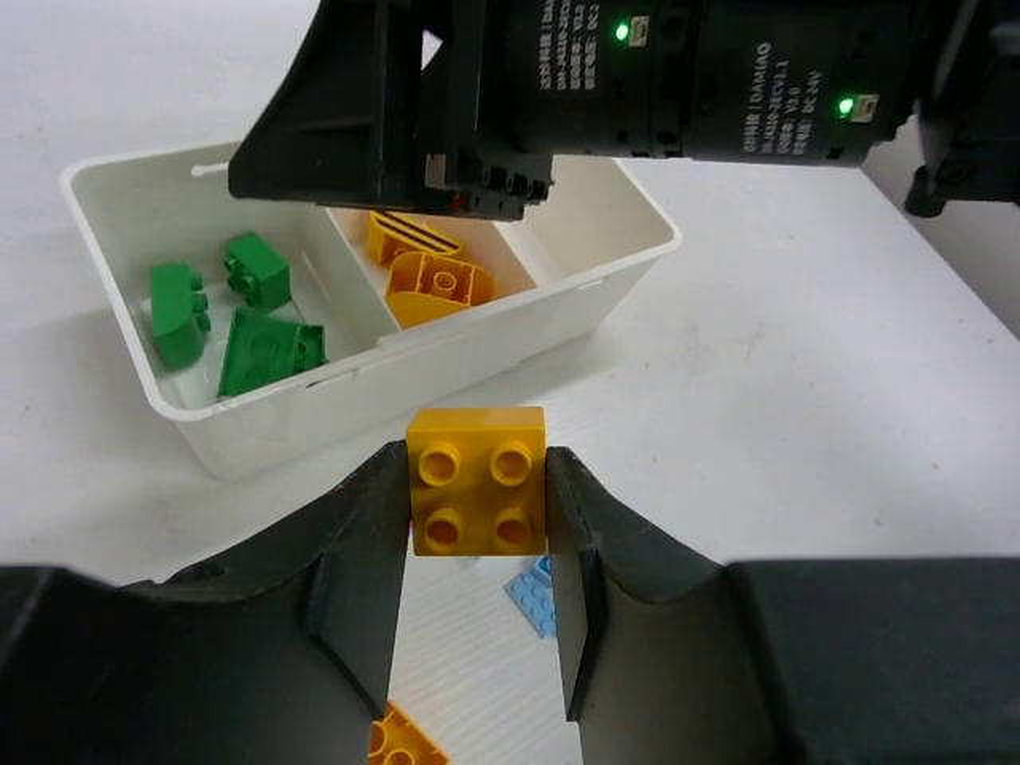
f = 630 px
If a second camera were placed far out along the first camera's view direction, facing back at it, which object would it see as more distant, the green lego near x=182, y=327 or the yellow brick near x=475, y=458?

the yellow brick

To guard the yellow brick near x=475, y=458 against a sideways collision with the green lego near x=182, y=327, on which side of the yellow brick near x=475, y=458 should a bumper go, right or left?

left

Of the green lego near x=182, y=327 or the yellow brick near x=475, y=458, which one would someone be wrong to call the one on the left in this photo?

the yellow brick

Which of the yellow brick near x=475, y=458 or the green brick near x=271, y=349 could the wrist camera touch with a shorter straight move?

the yellow brick

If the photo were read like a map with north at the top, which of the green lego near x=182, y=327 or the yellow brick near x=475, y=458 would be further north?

the green lego

